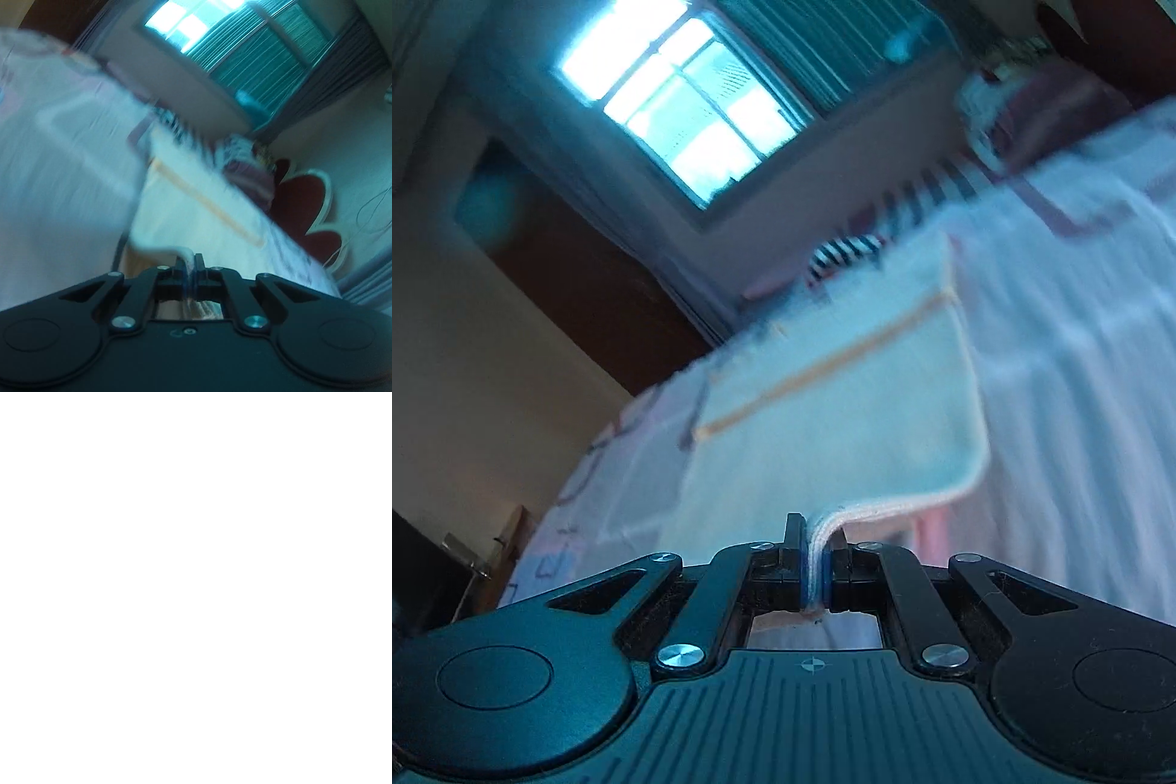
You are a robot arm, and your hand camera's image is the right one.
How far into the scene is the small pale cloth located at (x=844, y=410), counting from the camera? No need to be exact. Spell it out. four hundred forty-one millimetres
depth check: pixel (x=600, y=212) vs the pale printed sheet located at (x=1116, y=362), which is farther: pixel (x=600, y=212)
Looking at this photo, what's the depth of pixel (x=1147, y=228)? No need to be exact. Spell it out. three hundred two millimetres
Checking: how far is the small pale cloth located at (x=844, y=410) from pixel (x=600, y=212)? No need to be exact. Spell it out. two thousand one hundred eighty-two millimetres
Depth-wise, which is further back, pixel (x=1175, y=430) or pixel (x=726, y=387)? pixel (x=726, y=387)
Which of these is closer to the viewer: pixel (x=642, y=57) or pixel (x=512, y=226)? pixel (x=642, y=57)
